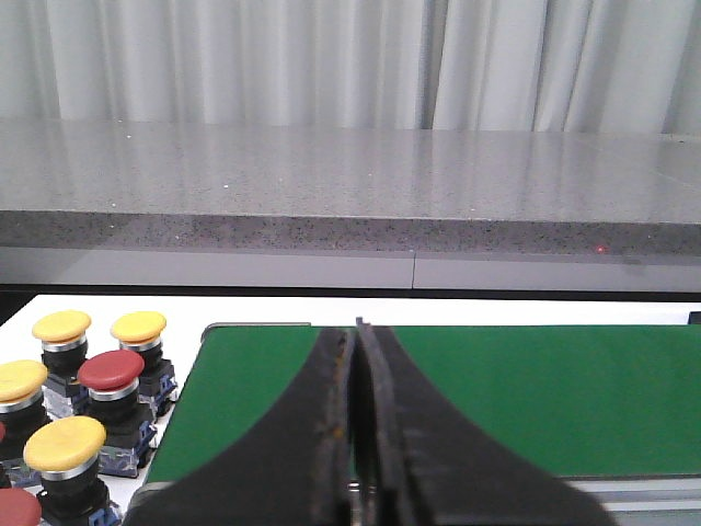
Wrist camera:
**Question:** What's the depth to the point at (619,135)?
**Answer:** Seen from the camera, the point at (619,135) lies at a depth of 45.0 in.

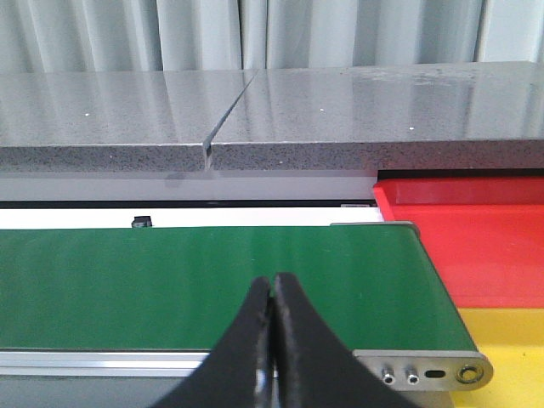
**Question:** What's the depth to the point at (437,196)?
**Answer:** Seen from the camera, the point at (437,196) lies at a depth of 21.6 in.

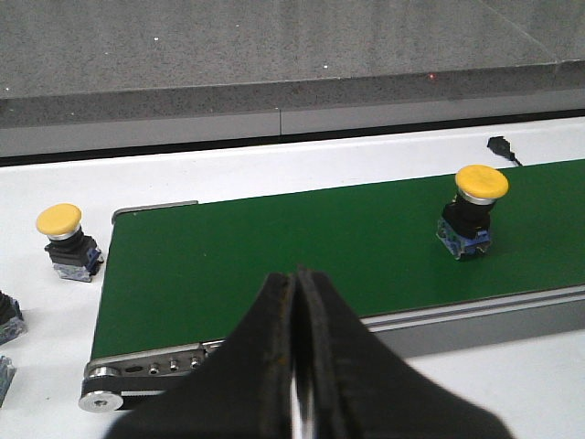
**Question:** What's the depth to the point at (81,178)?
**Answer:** Seen from the camera, the point at (81,178) lies at a depth of 22.3 in.

